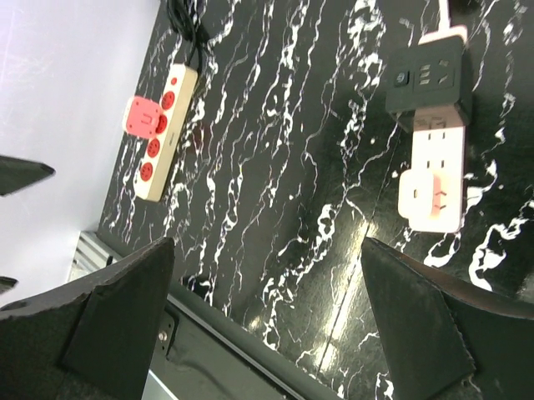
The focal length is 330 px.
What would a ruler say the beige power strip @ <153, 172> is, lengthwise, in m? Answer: I'd put the beige power strip @ <153, 172> at 0.243 m.
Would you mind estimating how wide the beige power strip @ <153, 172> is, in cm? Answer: Looks like 4.2 cm.
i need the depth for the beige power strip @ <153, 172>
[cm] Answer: Estimated at 58.4 cm.
